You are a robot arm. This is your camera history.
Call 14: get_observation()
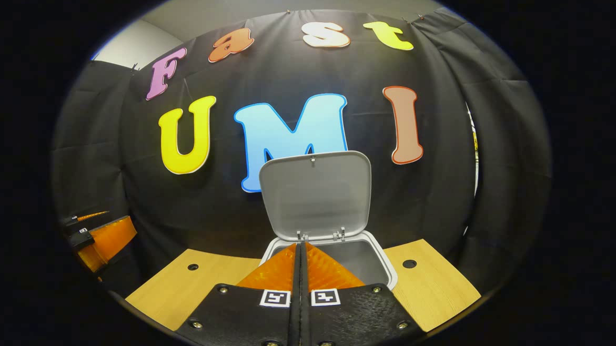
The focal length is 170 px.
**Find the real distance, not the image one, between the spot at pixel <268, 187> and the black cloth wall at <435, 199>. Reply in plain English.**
Best guess: 663 mm.

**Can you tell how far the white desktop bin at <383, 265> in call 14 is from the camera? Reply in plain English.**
201 mm from the camera.

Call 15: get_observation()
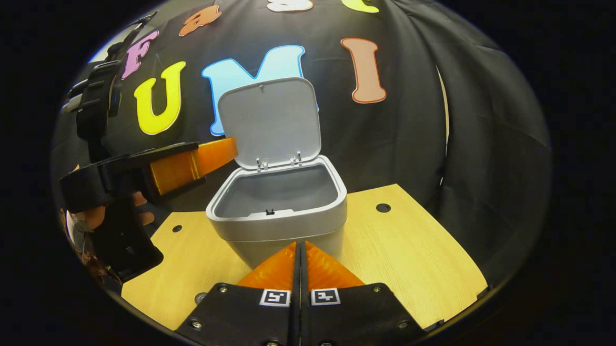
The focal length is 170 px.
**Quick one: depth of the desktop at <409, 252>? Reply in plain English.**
378 mm, roughly.

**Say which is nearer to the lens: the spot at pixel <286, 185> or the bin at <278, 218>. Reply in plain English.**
Looks like the bin at <278, 218>.

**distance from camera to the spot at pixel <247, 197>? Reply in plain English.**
I'd say 369 mm.

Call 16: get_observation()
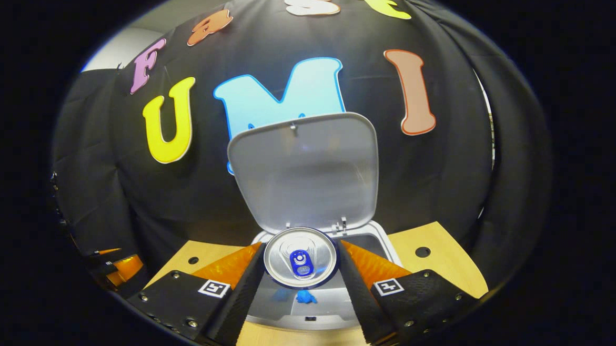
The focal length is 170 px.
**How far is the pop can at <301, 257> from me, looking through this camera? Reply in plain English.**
Roughly 117 mm from the viewpoint.

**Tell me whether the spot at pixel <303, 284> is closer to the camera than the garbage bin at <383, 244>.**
yep

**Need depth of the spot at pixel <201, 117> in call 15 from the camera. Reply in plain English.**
Maybe 478 mm.

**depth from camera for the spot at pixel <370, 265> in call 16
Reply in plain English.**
The camera is 94 mm from the spot at pixel <370, 265> in call 16.

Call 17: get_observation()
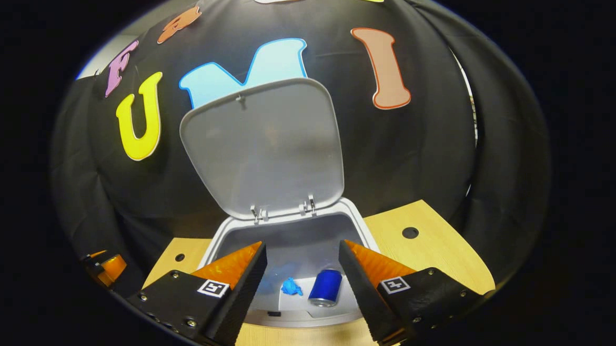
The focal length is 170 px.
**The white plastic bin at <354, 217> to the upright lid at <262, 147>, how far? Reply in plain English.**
roughly 145 mm

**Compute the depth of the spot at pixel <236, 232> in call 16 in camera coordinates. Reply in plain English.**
The camera is 573 mm from the spot at pixel <236, 232> in call 16.

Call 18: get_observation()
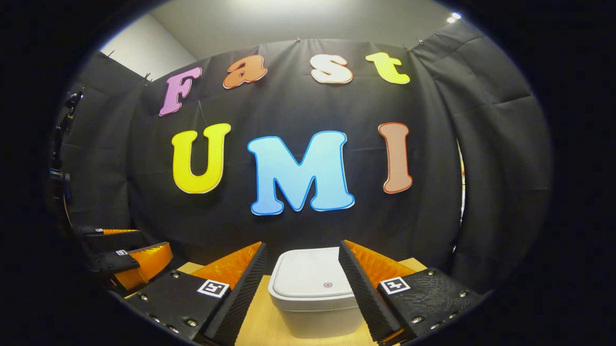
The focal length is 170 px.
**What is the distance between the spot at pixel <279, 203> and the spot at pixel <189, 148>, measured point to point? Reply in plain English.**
Roughly 450 mm in a straight line.

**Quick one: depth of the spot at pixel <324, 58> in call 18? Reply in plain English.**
Maybe 619 mm.

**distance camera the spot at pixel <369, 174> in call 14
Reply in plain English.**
The depth is 275 mm.

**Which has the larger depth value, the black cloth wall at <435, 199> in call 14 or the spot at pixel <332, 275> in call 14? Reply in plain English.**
The black cloth wall at <435, 199> in call 14 is farther.

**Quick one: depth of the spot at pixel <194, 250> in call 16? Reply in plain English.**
Maybe 615 mm.

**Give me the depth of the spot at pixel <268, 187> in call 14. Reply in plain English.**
The spot at pixel <268, 187> in call 14 sits about 281 mm away.

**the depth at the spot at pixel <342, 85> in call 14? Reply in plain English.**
Around 467 mm.

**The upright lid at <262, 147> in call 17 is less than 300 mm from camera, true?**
yep

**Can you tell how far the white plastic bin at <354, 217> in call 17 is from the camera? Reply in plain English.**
The depth is 201 mm.

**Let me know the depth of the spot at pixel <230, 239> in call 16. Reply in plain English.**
Estimated at 600 mm.

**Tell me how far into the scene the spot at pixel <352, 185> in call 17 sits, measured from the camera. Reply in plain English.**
Somewhere near 511 mm.

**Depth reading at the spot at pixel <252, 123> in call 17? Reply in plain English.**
Somewhere near 168 mm.

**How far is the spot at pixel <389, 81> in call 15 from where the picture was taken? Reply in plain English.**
Around 503 mm.

